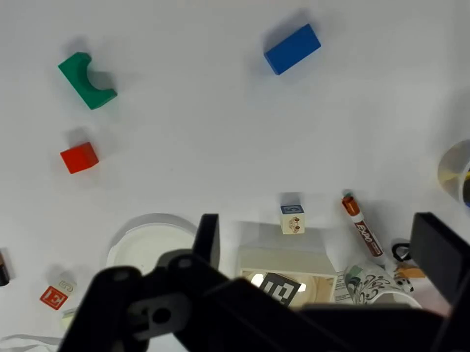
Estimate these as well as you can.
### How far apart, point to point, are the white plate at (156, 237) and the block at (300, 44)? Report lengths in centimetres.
32.3cm

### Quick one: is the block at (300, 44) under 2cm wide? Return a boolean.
false

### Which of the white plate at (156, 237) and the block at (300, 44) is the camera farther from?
the white plate

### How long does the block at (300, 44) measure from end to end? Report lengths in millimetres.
62mm

